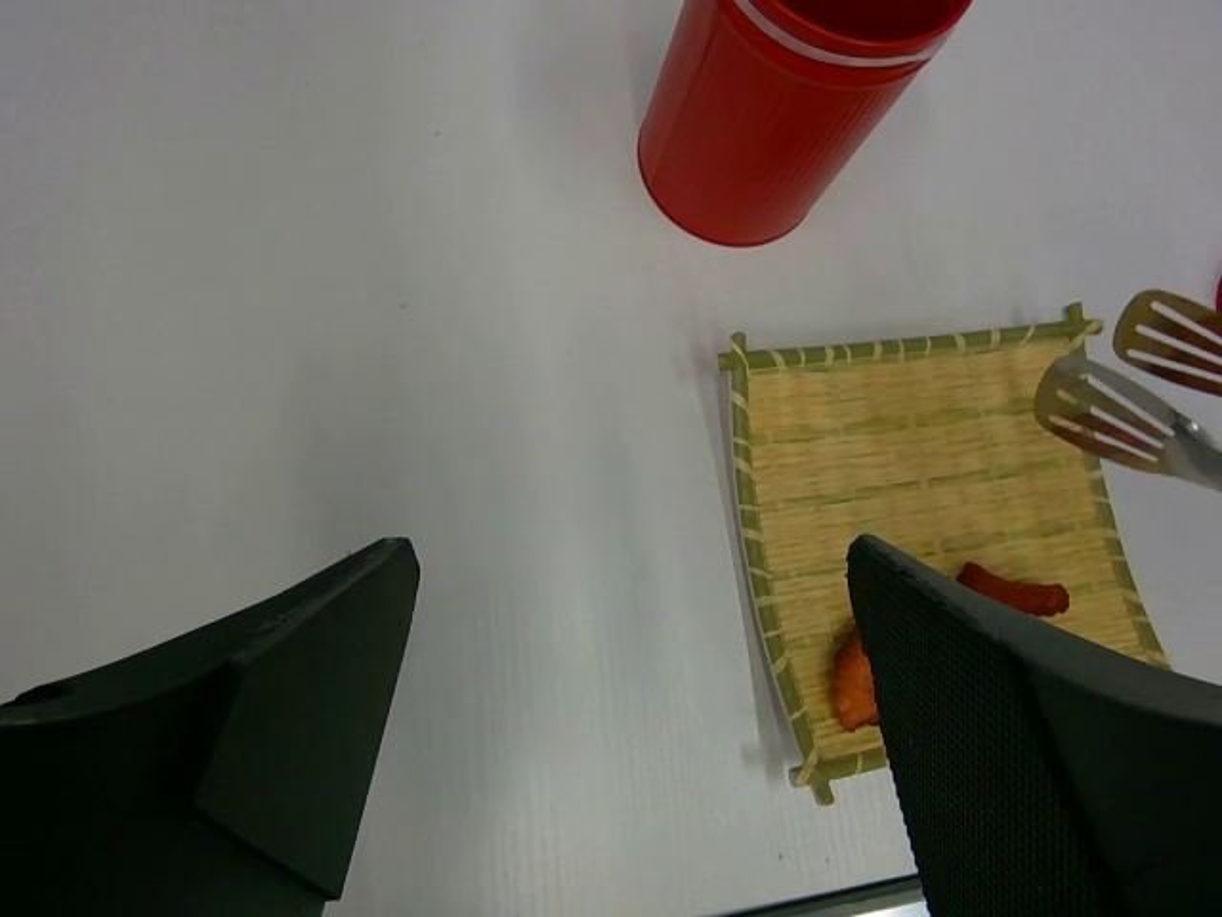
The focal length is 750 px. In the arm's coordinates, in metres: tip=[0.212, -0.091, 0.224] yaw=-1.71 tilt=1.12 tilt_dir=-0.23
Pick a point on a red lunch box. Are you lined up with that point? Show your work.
Red lunch box: at (783, 106)
Where the gripper would land if lowered vertically: (549, 605)
Offset right in the image ≈ 0.081 m
Offset up in the image ≈ 0.193 m
Image right, in the arm's axes = (cos(yaw), sin(yaw)) = (cos(-1.71), sin(-1.71)) = (-0.139, -0.990)
Image up, in the arm's axes = (-sin(yaw), cos(yaw)) = (0.990, -0.139)
Move = offset right × image right + offset up × image up = 0.081 × (-0.139, -0.990) + 0.193 × (0.990, -0.139) = (0.180, -0.107) m
Target = tip + move = (0.212, -0.091) + (0.180, -0.107) = (0.392, -0.198) m
Length of the move = √(0.180² + (-0.107)²) = 0.209 m
Lined up (within 0.02 m)? 0.209 ≥ 0.02, so no
